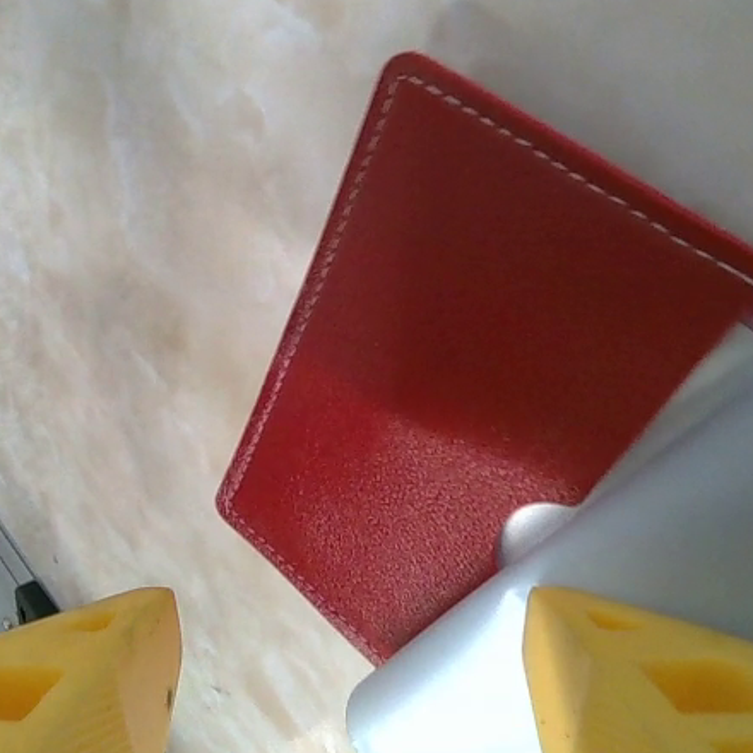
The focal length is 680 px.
Sideways and up-down adjustment to point the claw at the red card holder at pixel (509, 302)? Measure in meters. Roughly is fine. Tell me briefly. Just 0.02 metres to the right and 0.04 metres up.
Suppose you drive the end effector forward by 0.01 metres. Would you still come up short of the red card holder at pixel (509, 302)? yes
